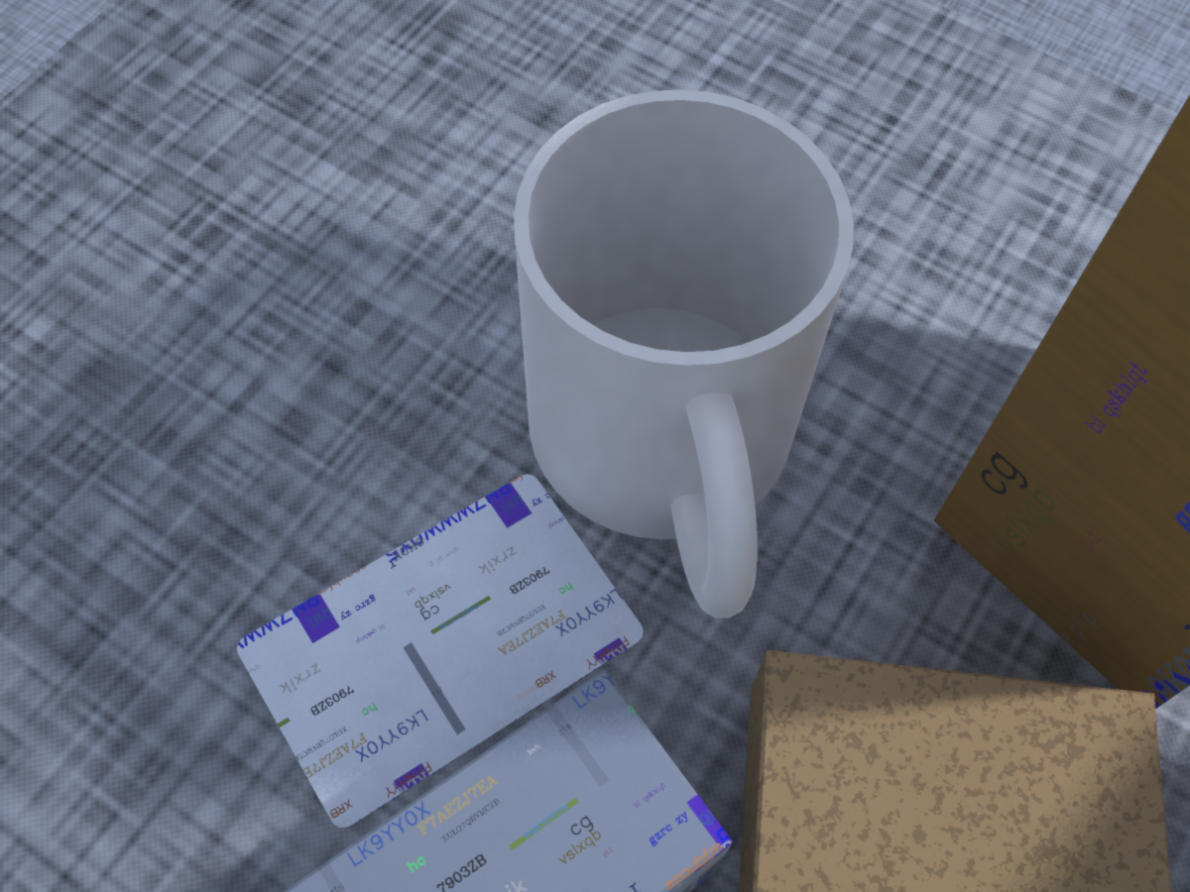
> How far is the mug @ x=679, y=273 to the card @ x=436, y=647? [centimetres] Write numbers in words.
Twelve centimetres
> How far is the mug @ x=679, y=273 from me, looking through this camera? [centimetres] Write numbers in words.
Thirty-four centimetres
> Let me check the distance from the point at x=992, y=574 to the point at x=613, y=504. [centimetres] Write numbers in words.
Ten centimetres
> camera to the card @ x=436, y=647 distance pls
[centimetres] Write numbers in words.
Thirty-one centimetres
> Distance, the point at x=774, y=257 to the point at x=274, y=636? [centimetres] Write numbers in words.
Fifteen centimetres
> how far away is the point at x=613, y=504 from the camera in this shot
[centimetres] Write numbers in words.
Thirty-two centimetres
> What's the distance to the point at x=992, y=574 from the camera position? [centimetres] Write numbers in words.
Thirty-three centimetres
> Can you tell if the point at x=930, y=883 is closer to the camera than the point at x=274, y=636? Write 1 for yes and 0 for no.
1
